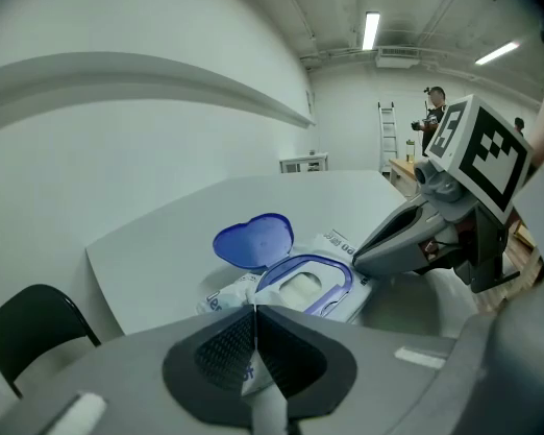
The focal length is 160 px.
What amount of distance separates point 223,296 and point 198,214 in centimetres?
38.8

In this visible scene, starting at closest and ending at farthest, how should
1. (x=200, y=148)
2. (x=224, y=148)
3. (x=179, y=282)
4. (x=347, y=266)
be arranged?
(x=347, y=266)
(x=179, y=282)
(x=200, y=148)
(x=224, y=148)

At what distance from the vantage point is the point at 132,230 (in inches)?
16.85

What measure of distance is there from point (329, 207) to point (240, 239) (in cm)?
26.5

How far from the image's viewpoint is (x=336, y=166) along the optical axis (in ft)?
12.177

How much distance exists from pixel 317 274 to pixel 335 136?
4.109 metres

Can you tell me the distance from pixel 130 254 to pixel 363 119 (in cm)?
433.4

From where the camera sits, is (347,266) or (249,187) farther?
(249,187)

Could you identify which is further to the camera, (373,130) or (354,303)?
(373,130)

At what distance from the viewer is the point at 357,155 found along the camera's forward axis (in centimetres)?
341.0

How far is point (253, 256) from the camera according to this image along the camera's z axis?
17.7cm

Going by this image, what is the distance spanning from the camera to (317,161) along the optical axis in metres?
1.940

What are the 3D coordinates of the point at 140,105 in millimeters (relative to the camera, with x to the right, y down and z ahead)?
(-596, -542, 498)

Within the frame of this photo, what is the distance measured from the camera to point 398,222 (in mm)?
151

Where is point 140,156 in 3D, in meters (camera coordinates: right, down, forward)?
(-0.591, -0.289, 0.549)

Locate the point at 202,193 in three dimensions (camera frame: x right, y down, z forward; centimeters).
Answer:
(-36.1, -13.0, 77.0)

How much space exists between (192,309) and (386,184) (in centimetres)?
64.7

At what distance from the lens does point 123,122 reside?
1.466 ft

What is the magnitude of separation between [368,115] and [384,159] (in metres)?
1.040

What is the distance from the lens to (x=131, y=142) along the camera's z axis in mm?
502

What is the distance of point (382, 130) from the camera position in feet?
9.581

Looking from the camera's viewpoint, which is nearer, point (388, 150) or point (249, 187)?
point (249, 187)

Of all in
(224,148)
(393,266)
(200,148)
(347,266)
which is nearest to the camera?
(393,266)
